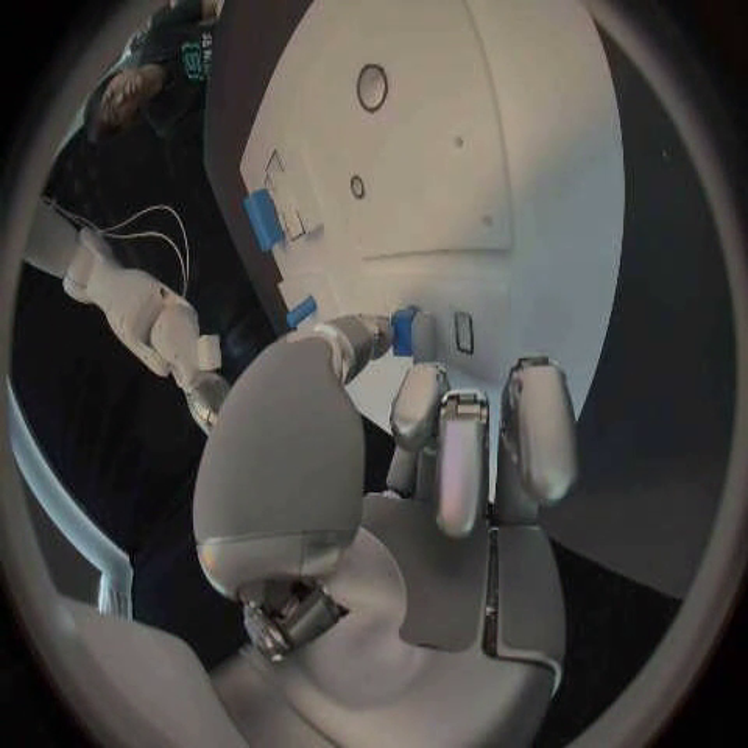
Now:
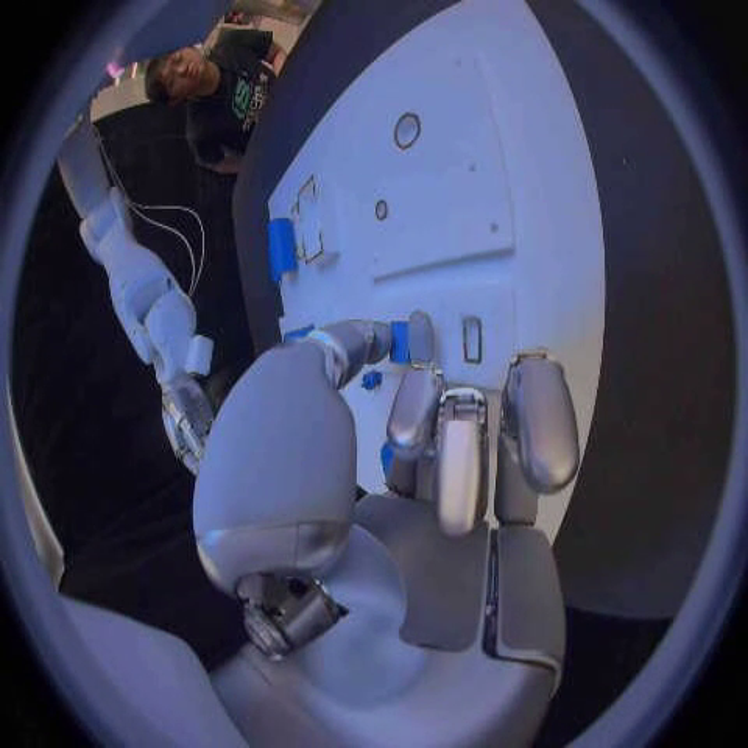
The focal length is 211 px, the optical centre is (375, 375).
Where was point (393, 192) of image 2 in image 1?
[367, 167]
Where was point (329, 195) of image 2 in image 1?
[299, 167]
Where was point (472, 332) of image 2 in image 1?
[466, 326]
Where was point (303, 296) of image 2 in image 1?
[296, 265]
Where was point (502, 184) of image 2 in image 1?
[499, 167]
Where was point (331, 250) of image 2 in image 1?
[314, 223]
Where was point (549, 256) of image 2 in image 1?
[553, 261]
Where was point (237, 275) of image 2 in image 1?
[229, 239]
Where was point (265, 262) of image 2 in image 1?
[253, 228]
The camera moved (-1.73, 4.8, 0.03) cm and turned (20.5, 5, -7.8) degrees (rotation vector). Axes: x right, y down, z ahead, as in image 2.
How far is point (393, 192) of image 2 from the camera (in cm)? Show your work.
Same point in image 1: (367, 167)
Lens distortion: too large to triangulate
Estimated depth ≈ 13.1 cm
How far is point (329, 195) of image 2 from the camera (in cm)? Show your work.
Same point in image 1: (299, 167)
Lens distortion: too large to triangulate
Estimated depth ≈ 17.7 cm
